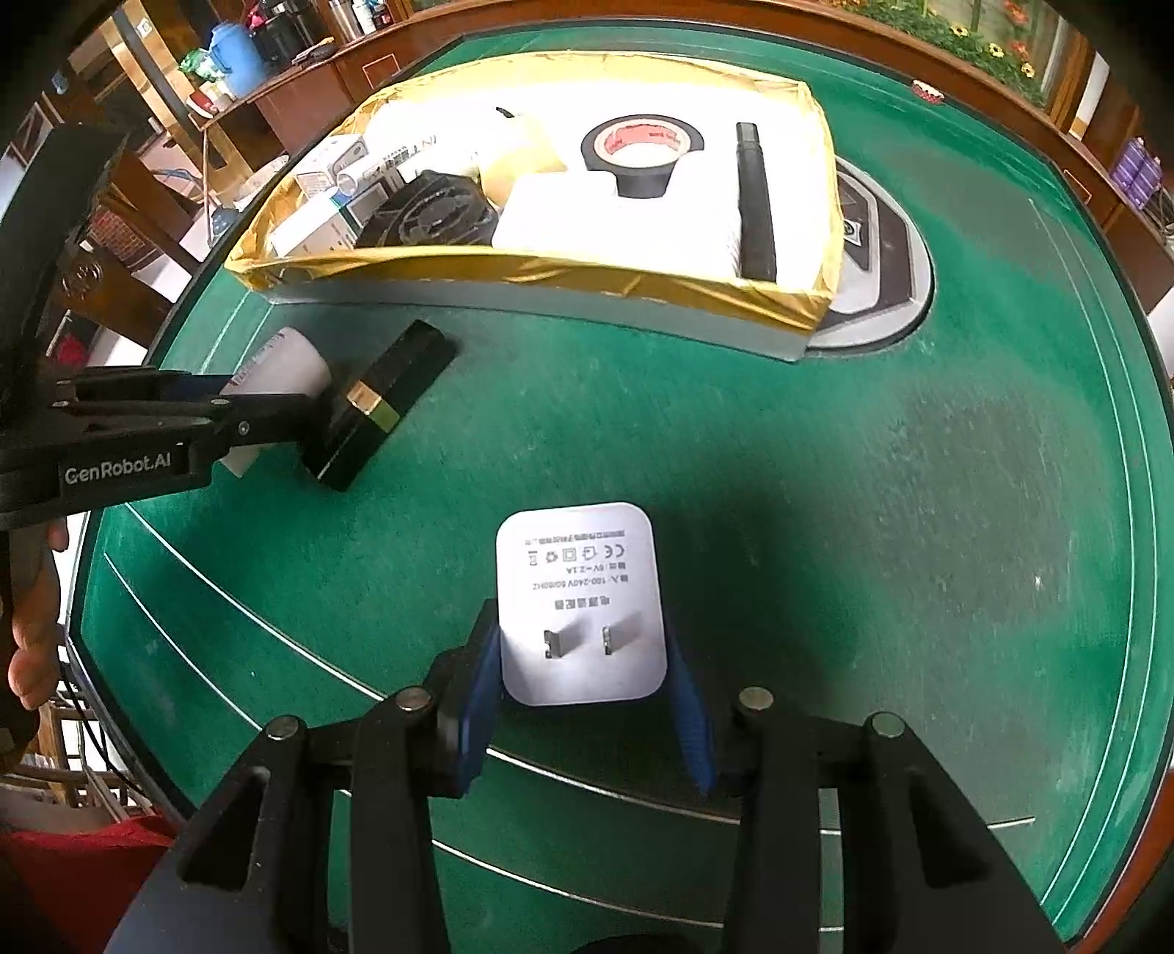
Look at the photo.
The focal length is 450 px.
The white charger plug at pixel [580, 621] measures 39 millimeters across.
